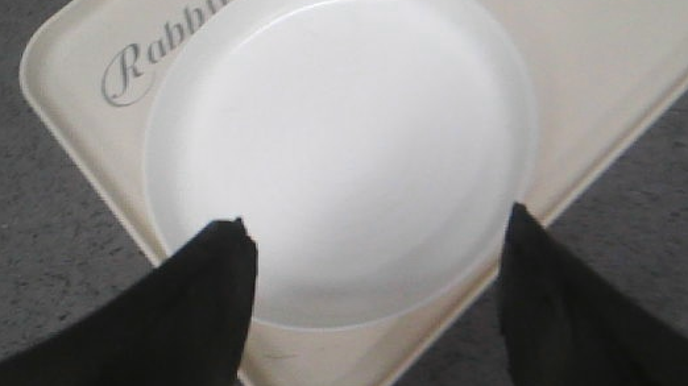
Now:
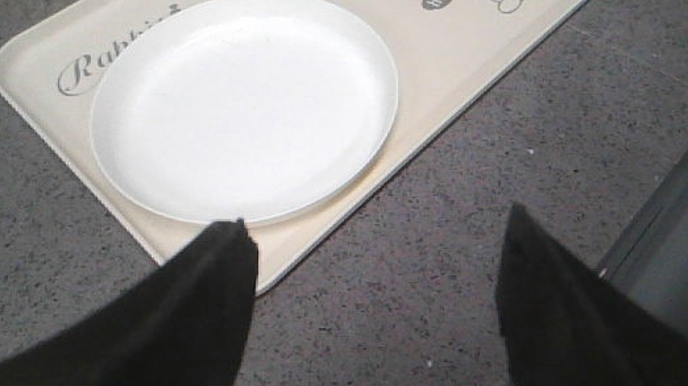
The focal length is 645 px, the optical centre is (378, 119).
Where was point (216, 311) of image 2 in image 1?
on the gripper
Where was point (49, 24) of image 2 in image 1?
[83, 0]
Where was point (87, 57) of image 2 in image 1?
[135, 48]
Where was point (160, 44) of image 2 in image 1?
[219, 39]
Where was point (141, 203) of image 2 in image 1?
hidden
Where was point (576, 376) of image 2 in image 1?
on the gripper
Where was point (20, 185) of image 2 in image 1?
[72, 232]
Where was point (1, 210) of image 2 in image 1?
[54, 266]
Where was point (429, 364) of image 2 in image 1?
out of view
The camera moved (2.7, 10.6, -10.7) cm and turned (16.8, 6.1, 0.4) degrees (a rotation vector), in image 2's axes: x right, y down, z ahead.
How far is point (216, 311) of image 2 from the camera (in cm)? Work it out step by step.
Same point in image 1: it moves with the camera, so can't triangulate
Depth by eye ≈ 10.1 cm
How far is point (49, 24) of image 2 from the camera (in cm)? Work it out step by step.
Same point in image 1: (83, 0)
Lens distortion: small
Without the rotation = (83, 0) rotated by (-16.8, -6.1, -0.4) degrees = (-1, 192)
Shift in y = 192 - 24 = 168 px
Pixels from centre = 192 - 119 = 73 px
Depth = (focal length · move down - pixels from centre · move ahead) / shift = (645 · 10.6 - 73 · (-10.7)) / 168 = (6837 - (-781.1)) / 168 = 7618.1 / 168 = 45.3 cm
